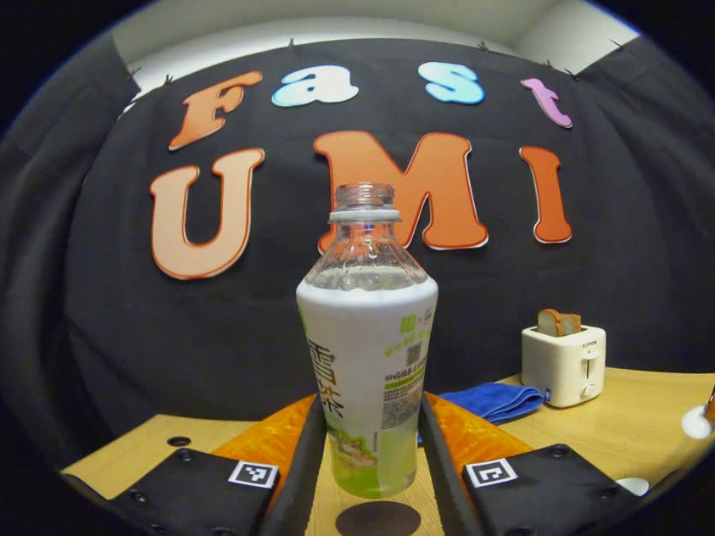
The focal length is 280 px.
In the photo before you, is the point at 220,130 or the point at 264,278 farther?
the point at 220,130

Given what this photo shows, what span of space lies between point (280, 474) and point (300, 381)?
1.530 feet

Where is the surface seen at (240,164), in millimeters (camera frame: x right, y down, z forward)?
(-262, -261, 524)

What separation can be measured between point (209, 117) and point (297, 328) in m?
0.707

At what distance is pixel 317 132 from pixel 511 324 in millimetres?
663

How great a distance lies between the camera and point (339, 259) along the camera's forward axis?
9.8 centimetres

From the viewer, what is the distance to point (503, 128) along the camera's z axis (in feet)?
1.887

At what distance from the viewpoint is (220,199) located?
1.669 ft

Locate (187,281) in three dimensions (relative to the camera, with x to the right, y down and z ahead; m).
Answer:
(-0.345, 0.027, 0.471)

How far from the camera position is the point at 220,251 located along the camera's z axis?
19.09 inches

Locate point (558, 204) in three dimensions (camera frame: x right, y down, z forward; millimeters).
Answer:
(534, -199, 562)

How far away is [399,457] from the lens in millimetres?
108

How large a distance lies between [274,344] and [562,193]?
0.840m

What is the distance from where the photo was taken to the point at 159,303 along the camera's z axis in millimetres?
459

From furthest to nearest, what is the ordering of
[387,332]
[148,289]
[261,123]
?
1. [261,123]
2. [148,289]
3. [387,332]

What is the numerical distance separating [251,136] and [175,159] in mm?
228

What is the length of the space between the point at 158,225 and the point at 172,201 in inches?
2.76

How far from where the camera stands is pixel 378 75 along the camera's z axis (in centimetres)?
61.0

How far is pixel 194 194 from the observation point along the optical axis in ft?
1.678

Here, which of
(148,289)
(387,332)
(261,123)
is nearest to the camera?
(387,332)

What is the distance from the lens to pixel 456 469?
62 millimetres

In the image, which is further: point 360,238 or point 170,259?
point 170,259

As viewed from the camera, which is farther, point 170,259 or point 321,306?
point 170,259
